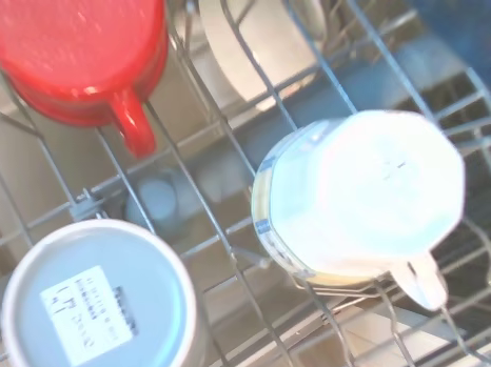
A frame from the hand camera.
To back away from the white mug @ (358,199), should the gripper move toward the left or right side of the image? left
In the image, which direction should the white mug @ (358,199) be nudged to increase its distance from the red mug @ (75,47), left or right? right
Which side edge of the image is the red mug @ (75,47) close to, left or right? left
